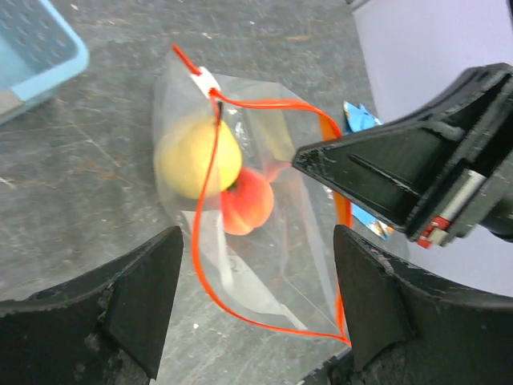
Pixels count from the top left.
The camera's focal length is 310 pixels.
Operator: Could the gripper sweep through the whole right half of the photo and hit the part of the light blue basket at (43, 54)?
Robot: No
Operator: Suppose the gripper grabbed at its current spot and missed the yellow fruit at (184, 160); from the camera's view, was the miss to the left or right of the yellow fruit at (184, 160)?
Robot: Right
